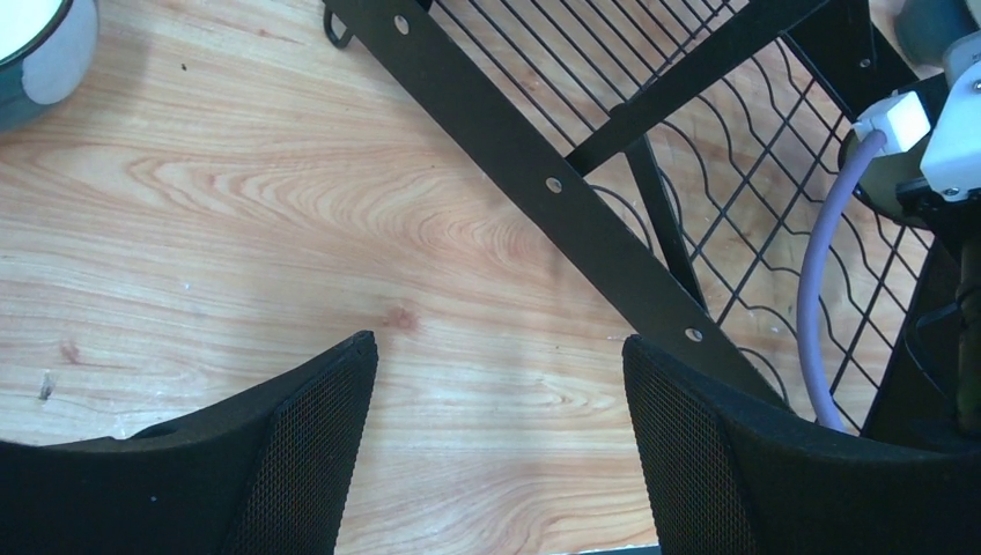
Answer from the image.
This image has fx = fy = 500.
the light blue bowl seen at (42, 69) left-right relation to gripper:
left
the light blue bowl seen at (42, 69) distance from viewpoint (m):
0.162
